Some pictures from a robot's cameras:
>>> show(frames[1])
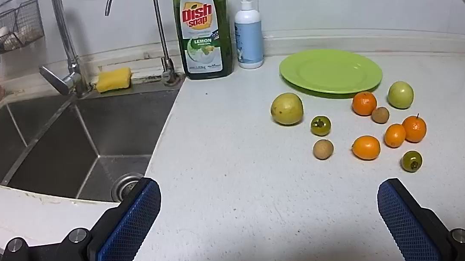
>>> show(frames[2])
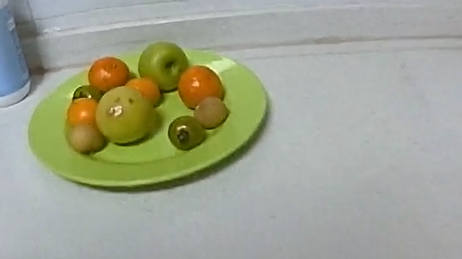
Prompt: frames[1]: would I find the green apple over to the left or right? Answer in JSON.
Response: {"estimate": "right"}

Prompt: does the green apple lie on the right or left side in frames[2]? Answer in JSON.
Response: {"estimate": "left"}

